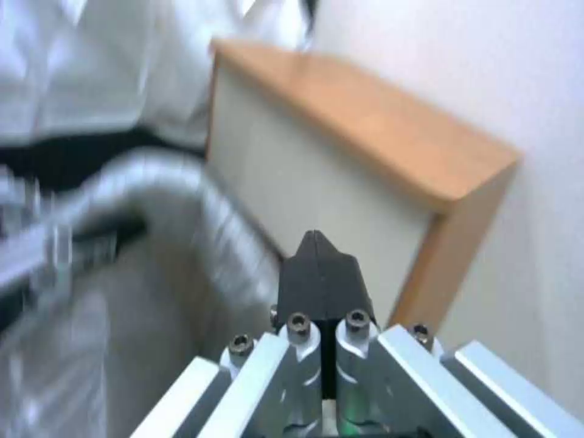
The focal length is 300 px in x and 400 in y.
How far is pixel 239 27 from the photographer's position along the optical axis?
1.789 ft

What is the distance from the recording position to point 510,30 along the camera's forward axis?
0.450 metres

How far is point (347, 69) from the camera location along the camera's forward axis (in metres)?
0.569

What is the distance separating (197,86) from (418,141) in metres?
0.366

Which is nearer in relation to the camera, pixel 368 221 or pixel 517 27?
pixel 368 221

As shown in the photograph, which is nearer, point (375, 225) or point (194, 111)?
point (375, 225)

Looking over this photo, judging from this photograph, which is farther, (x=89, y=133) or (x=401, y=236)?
(x=89, y=133)

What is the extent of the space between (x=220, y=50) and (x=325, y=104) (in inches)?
7.08

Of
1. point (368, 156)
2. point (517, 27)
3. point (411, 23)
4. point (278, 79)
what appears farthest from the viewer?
point (411, 23)

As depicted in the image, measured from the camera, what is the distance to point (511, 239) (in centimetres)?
49.3

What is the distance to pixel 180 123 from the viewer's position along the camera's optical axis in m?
0.520

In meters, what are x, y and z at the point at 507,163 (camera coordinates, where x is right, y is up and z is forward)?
(0.281, 0.056, 0.384)

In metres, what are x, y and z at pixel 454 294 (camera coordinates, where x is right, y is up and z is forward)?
(0.311, -0.105, 0.565)

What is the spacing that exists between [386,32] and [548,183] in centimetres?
34.3

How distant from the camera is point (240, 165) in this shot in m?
0.451

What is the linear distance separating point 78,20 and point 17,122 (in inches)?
6.12

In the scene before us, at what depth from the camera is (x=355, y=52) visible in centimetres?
64.0

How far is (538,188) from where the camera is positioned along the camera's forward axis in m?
0.457

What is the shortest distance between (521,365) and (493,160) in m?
0.319

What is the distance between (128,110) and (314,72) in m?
0.270

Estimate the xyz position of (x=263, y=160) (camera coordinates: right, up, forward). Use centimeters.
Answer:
(-4.0, 6.3, 41.0)

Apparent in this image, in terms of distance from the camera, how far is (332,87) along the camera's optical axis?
1.368 ft

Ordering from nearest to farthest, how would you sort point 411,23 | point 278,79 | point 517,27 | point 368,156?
point 368,156, point 278,79, point 517,27, point 411,23
